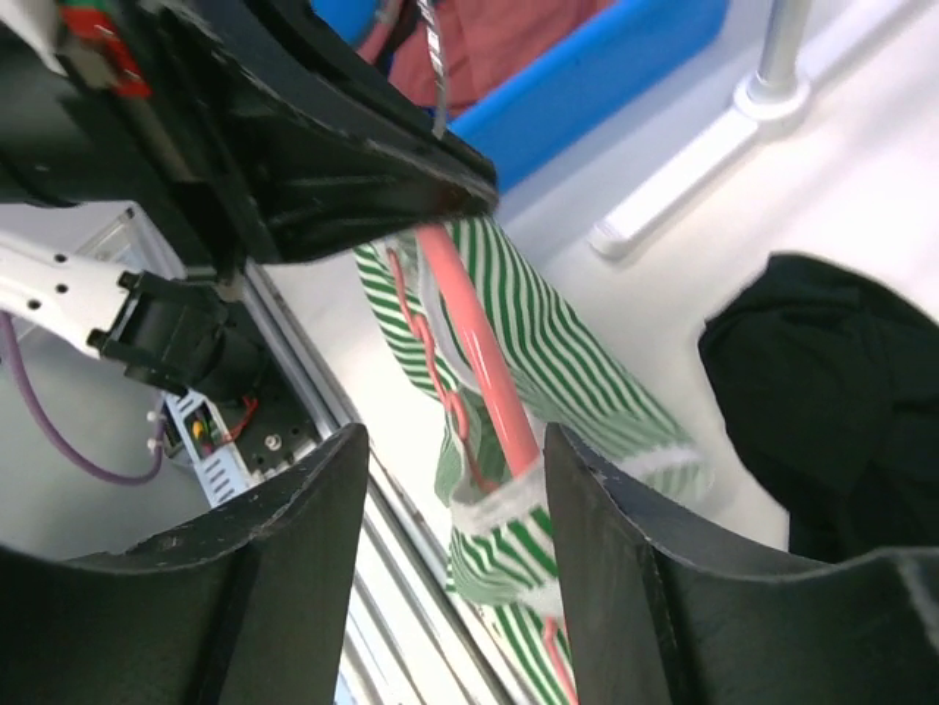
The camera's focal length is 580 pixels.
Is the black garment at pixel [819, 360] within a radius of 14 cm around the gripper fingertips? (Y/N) N
